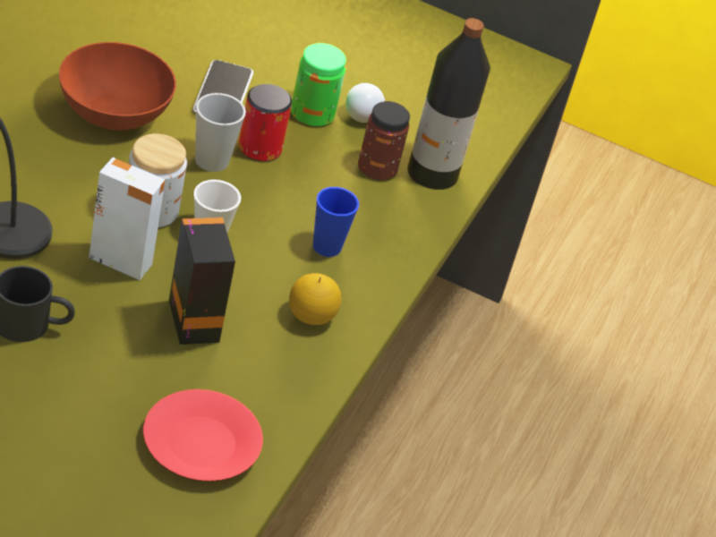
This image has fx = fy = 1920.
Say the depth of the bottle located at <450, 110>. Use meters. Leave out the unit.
3.07
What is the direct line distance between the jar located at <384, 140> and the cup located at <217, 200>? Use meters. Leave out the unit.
0.30
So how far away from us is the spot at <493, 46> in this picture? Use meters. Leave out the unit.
3.51
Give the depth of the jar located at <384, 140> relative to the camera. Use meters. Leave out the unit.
3.11
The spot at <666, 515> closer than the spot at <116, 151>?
nope
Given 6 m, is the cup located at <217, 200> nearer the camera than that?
yep
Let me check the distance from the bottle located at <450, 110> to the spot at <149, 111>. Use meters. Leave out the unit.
0.49
